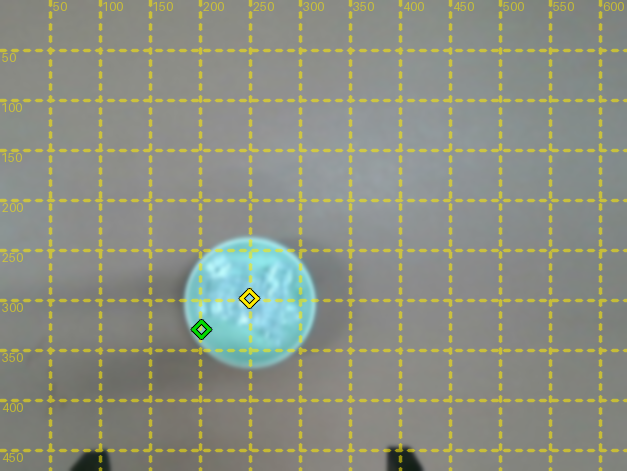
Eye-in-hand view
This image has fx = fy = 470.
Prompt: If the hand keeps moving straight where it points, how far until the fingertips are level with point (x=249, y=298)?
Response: 35.0 centimeters.

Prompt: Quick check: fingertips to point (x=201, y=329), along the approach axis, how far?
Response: 33.5 centimeters.

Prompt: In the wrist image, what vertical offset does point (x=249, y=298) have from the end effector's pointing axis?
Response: Up by 0.6 centimeters.

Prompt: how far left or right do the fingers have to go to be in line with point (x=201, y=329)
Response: Left by 6.9 centimeters.

